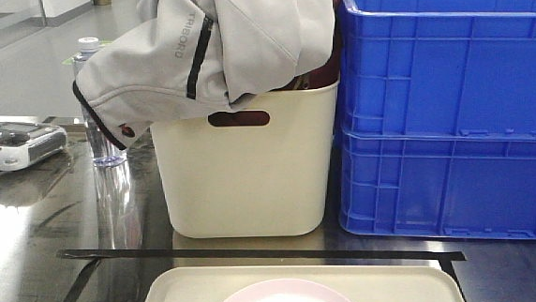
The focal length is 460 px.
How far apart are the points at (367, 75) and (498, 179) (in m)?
0.240
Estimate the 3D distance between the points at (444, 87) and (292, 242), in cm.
30.2
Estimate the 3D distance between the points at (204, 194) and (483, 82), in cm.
38.9
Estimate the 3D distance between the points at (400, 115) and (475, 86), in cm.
9.8
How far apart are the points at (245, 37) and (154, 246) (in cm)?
36.6
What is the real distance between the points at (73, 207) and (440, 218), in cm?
57.6
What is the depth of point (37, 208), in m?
0.741
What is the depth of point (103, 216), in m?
0.728
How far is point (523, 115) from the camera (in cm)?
59.1
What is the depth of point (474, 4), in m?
0.822
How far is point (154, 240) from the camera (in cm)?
67.3
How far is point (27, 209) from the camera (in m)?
0.740
